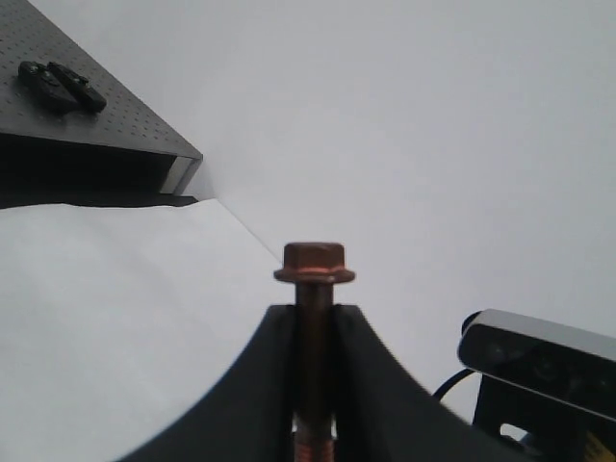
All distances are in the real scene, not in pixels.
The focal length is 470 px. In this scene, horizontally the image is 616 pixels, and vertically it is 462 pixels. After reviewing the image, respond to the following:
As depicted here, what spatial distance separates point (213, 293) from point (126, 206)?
0.604 ft

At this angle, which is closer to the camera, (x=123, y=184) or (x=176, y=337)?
(x=176, y=337)

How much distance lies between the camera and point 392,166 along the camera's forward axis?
667mm

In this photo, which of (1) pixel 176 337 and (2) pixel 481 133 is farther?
(2) pixel 481 133

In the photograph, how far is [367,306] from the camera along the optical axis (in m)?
0.696

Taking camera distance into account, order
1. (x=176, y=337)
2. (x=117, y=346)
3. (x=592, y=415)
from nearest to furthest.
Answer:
(x=592, y=415) < (x=117, y=346) < (x=176, y=337)

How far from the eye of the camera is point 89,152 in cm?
59.5

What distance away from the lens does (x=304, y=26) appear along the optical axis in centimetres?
70.9

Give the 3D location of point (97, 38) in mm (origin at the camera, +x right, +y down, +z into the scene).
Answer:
(-391, -318, 889)

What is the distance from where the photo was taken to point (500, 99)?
0.599 metres

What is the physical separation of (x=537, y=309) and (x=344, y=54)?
42.8 centimetres

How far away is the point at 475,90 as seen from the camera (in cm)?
61.2

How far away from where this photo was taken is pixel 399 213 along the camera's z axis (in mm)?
666

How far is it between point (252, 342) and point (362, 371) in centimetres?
2.4

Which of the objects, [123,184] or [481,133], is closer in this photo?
[481,133]

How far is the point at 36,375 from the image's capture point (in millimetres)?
342

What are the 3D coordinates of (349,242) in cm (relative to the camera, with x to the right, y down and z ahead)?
(6.1, 4.7, 70.2)

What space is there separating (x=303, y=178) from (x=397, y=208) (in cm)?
15.2

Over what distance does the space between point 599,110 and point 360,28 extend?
0.320m

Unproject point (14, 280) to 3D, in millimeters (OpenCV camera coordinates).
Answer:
(-247, 59, 404)

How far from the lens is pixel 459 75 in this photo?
24.39 inches

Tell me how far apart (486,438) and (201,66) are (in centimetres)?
80.3

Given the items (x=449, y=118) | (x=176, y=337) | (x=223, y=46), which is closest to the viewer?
(x=176, y=337)
